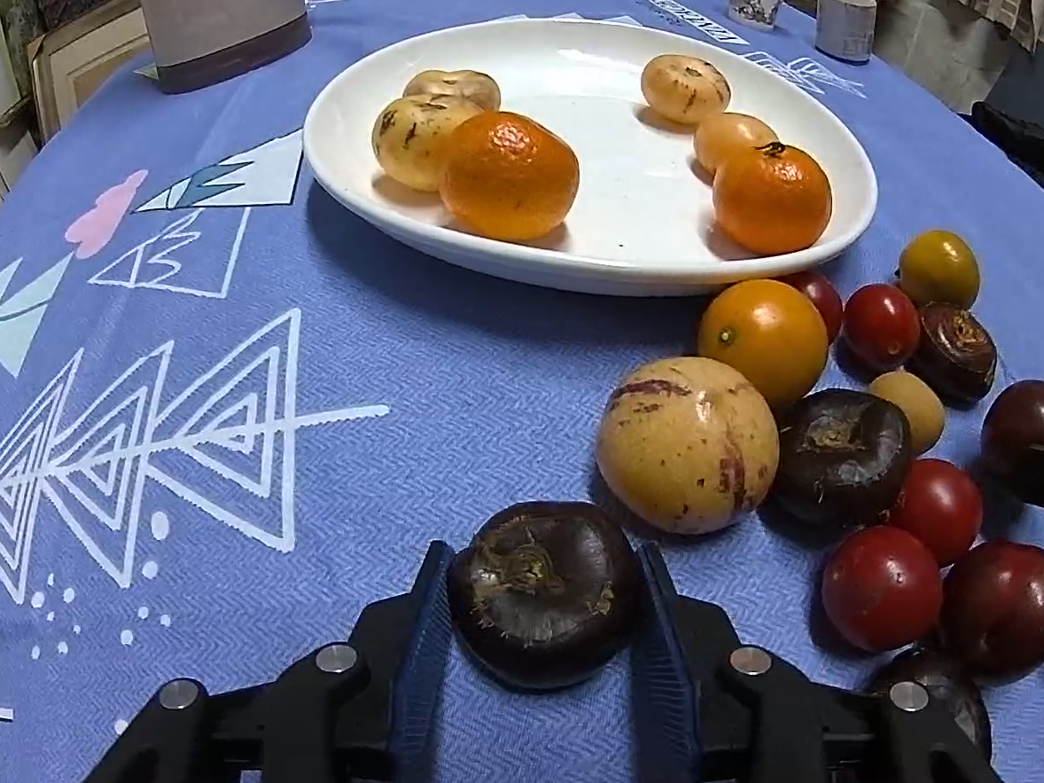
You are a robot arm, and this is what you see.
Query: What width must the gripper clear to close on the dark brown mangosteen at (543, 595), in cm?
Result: 4.0 centimeters
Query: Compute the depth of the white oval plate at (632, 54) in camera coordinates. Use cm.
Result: 28.2 centimeters
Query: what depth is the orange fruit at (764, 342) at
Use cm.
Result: 13.3 centimeters
